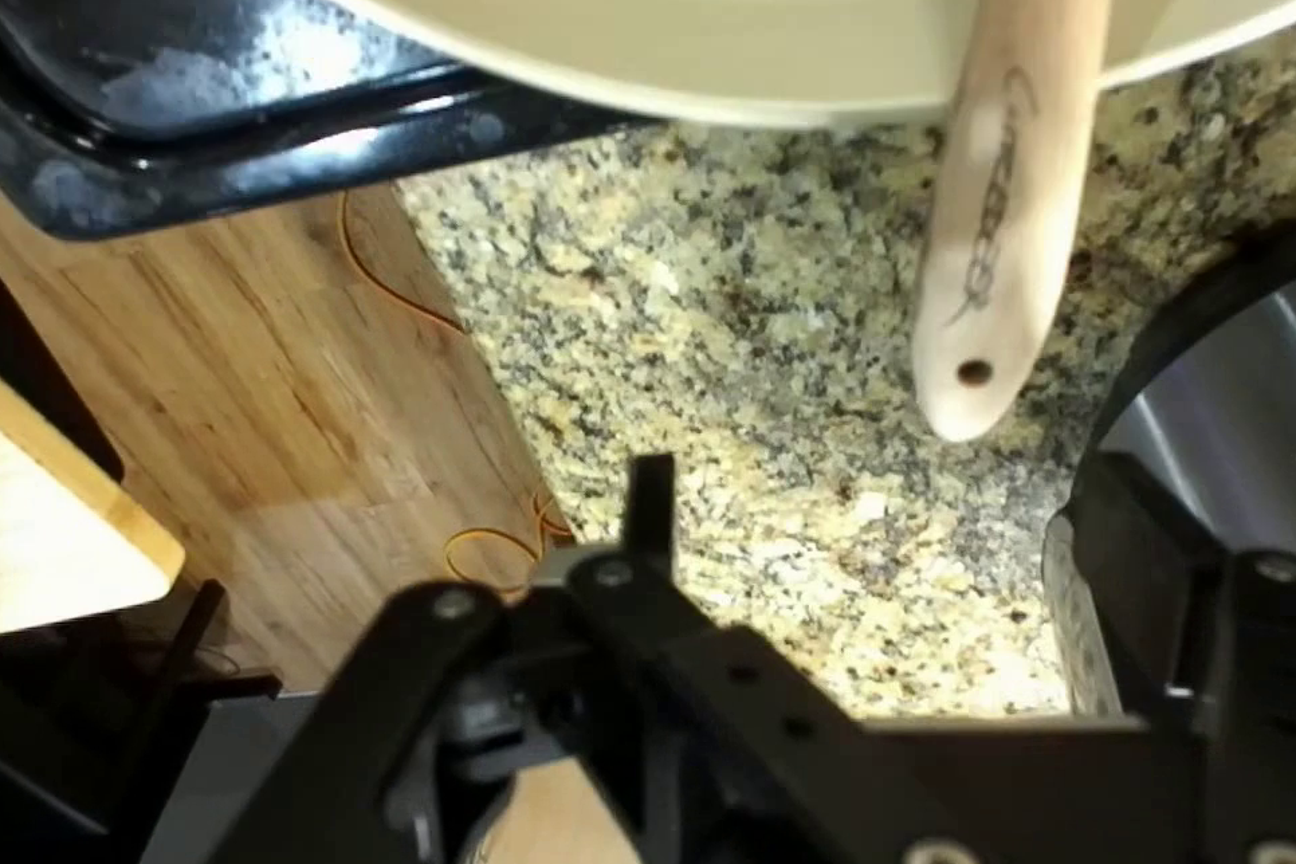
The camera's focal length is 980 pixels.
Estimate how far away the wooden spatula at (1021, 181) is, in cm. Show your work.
Physical size ≈ 2.1 cm
Edge pixels: (941, 167), (1081, 193)
Size in pixels = sqrt((1081 - 941)^2 + (193 - 167)^2) = 142 px
Distance from the camera = focal length * physical size / size in pixels = 980 * 2.1 / 142 = 14.5 cm
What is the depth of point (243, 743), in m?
2.524
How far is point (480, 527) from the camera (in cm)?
184.3
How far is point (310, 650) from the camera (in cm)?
218.7
